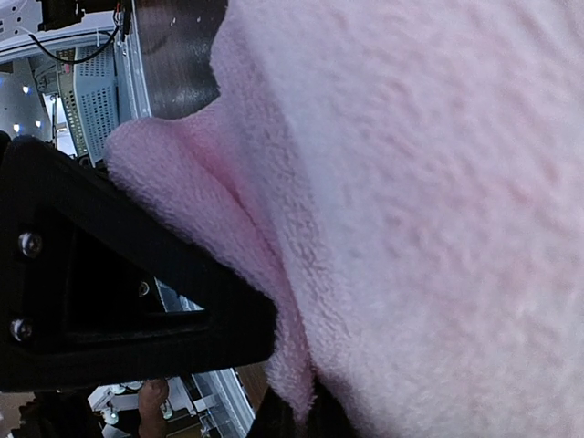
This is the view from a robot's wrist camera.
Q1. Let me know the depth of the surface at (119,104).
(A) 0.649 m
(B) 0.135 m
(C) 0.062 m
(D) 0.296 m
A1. (A) 0.649 m

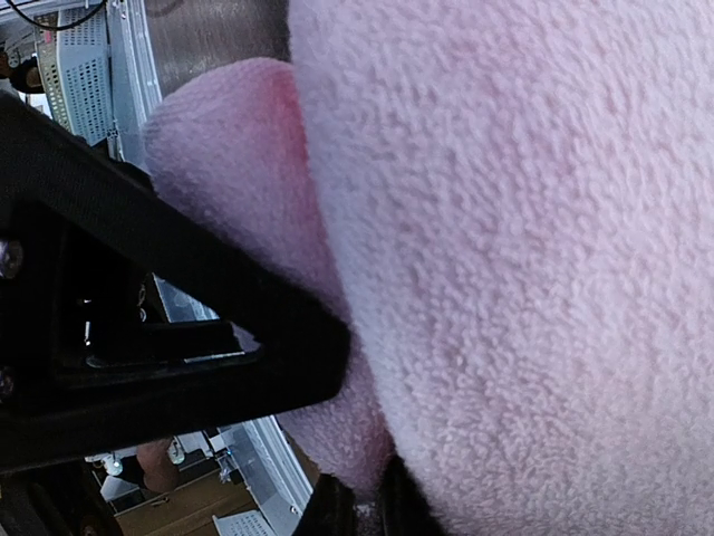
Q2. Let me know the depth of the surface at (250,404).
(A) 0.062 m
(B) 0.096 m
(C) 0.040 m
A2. (A) 0.062 m

